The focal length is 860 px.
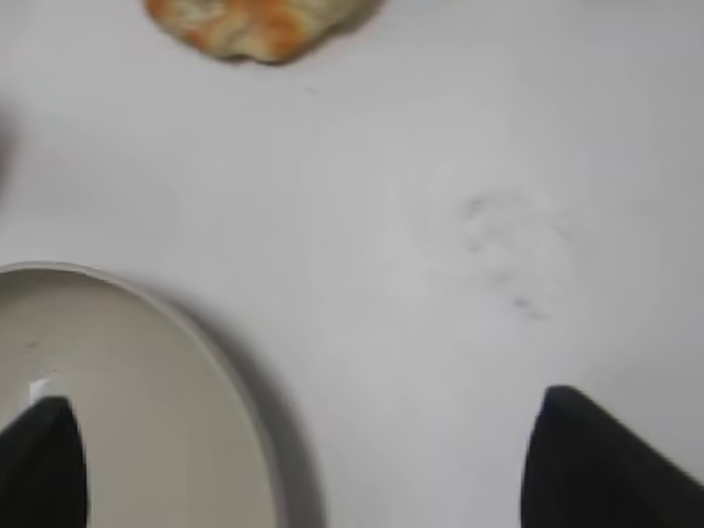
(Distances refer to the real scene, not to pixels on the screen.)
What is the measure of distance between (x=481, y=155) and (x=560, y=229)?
38 mm

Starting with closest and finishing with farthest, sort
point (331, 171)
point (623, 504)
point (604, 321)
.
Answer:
1. point (623, 504)
2. point (604, 321)
3. point (331, 171)

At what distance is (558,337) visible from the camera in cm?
29.0

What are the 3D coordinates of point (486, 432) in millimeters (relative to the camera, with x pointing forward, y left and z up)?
(294, -46, -57)

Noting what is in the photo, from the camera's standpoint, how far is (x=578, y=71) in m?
0.30

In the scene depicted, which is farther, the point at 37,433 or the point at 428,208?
the point at 428,208

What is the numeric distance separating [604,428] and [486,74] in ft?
0.72

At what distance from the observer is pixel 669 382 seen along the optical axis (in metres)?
0.28

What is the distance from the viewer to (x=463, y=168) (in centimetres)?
30.6

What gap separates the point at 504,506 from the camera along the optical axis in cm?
28.9

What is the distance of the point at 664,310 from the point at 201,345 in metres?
0.15

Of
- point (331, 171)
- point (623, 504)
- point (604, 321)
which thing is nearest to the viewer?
point (623, 504)

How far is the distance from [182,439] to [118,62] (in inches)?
6.21

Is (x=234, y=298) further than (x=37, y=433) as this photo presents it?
Yes

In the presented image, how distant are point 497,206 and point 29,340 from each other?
196 millimetres

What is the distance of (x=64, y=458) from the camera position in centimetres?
10.9

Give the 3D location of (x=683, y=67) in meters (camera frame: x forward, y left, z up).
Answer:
(0.286, -0.107, 0.063)

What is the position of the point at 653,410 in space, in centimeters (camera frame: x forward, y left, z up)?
(27.8, -9.5, -4.7)

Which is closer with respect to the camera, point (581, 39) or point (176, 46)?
point (581, 39)

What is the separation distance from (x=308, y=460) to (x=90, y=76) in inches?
7.28

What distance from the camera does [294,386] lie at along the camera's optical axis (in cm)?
31.9

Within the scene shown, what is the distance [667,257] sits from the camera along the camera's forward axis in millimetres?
282

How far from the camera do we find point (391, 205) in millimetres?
314
